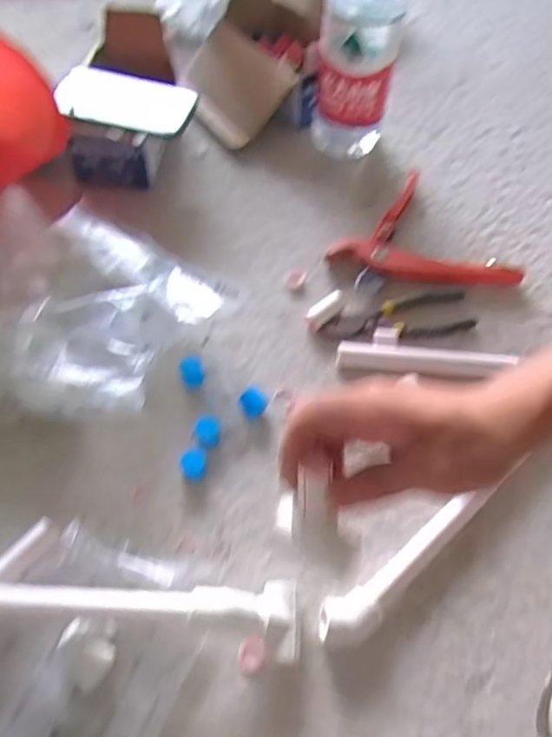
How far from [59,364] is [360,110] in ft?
1.474

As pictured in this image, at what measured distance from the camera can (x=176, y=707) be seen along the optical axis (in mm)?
427

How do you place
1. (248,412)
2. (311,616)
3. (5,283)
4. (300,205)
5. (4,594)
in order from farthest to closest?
(300,205) > (5,283) > (248,412) > (311,616) > (4,594)

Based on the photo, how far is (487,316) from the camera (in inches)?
24.11

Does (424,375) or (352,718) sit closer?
(352,718)

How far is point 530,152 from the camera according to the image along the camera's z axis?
0.763m

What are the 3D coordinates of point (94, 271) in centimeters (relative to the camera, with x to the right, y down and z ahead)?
(-17.9, -9.5, 57.2)

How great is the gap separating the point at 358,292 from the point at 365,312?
25 millimetres

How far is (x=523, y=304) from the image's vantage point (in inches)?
24.68

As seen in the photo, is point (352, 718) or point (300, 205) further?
point (300, 205)

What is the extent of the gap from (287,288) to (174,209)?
7.10 inches

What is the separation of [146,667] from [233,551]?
0.354 ft

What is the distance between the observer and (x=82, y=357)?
1.663 ft

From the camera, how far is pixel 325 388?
58.9 cm

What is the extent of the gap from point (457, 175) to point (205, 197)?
0.321m

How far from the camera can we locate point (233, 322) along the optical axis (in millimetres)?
618

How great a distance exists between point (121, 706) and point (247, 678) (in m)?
0.097

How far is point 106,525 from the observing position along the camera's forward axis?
19.84 inches

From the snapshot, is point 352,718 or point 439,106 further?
point 439,106

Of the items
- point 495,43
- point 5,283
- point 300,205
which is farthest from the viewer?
point 495,43

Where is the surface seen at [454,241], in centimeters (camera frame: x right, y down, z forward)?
(20.7, -14.8, 67.4)

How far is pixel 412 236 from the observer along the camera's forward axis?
665 millimetres

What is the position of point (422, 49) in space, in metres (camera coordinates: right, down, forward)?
(0.221, -0.480, 0.877)
